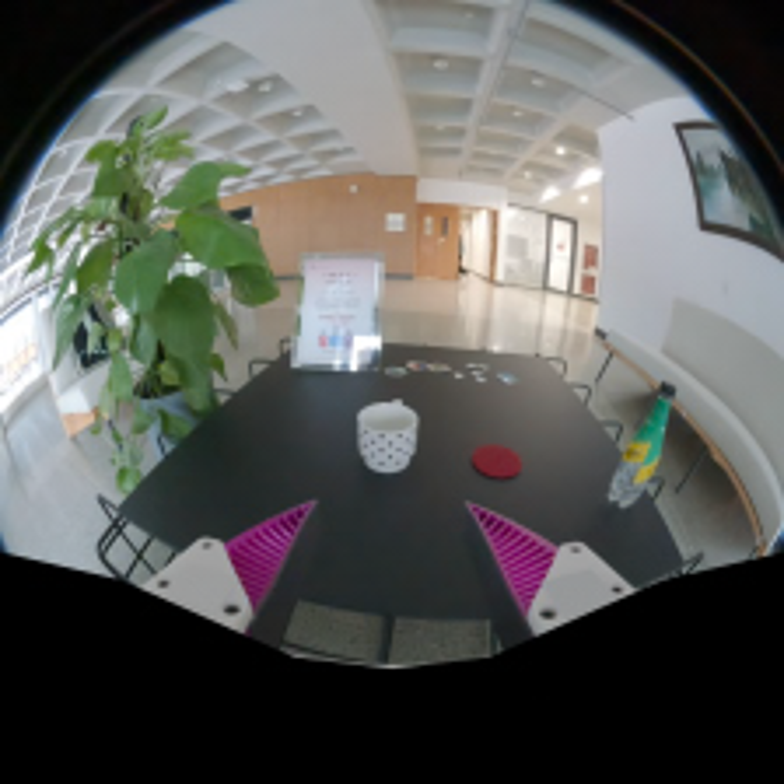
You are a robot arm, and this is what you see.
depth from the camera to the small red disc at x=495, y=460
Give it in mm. Roughly 489mm from the viewpoint.
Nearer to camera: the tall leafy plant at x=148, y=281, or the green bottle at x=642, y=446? It's the green bottle.
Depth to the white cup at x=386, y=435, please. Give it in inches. About 17in.
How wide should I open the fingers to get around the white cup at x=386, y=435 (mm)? I'd estimate 87mm.
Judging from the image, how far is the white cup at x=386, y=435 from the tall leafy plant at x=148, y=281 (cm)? Looks like 49cm.
